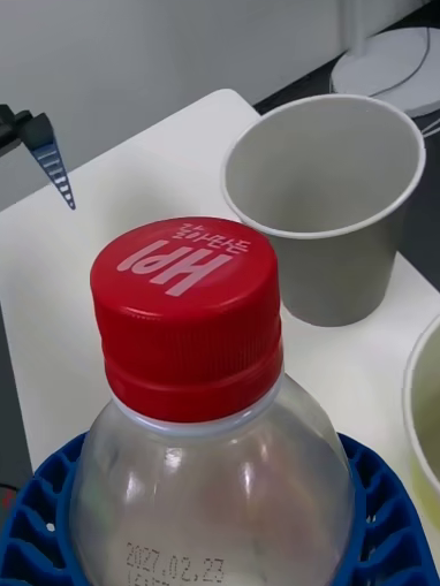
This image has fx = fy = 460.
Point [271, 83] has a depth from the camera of 2.110 m.
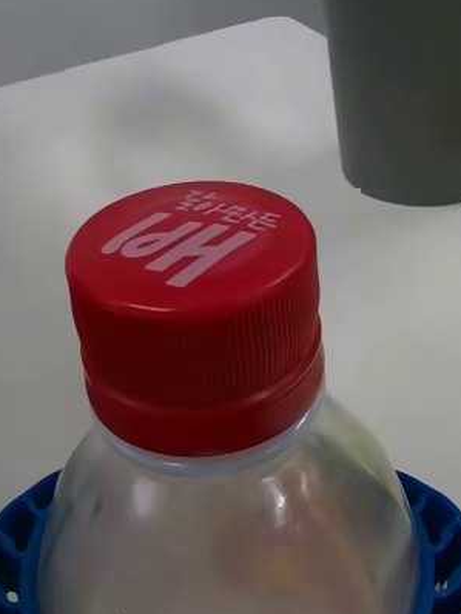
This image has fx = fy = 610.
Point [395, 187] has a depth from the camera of 0.551 m.
